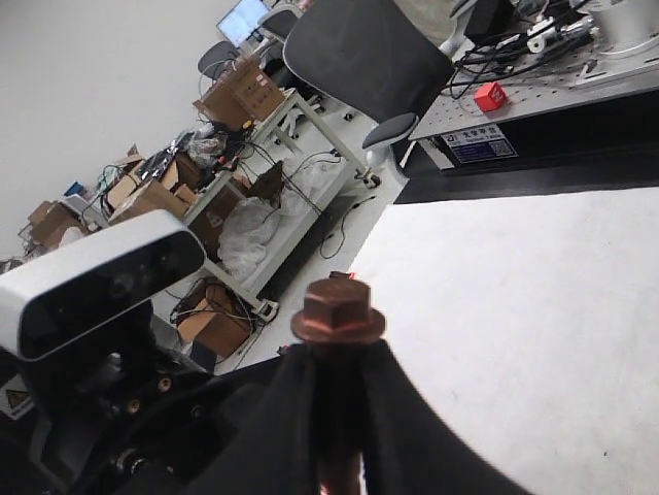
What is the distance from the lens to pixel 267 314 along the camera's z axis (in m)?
2.519

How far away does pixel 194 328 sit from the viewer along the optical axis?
95.23 inches

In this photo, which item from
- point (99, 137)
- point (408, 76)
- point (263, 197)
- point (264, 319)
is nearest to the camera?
point (408, 76)

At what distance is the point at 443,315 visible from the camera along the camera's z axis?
643 millimetres

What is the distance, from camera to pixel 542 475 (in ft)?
1.421

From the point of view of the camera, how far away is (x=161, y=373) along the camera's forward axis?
9.09 inches

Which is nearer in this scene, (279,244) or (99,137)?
(279,244)

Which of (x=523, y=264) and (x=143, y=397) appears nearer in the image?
(x=143, y=397)

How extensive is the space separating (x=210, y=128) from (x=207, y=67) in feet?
4.619

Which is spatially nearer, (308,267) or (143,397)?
(143,397)

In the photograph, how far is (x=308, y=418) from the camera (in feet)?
0.289

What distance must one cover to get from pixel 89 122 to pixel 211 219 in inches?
51.97

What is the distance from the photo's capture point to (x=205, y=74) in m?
3.683

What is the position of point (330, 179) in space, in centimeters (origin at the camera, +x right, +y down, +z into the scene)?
(-0.9, -24.9, 273.7)

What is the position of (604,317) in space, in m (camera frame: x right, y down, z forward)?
(0.263, 0.088, 0.490)

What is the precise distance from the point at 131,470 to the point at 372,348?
0.496ft

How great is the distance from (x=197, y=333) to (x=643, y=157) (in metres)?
2.121

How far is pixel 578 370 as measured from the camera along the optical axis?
0.472 metres

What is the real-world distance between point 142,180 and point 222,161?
0.376 m

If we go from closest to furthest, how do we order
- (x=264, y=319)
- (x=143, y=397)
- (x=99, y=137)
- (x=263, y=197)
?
(x=143, y=397), (x=264, y=319), (x=263, y=197), (x=99, y=137)

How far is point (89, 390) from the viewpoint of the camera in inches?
8.74

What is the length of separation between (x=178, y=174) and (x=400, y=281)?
1.771 m

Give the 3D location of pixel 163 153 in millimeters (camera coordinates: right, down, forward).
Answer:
(-815, -351, 2452)
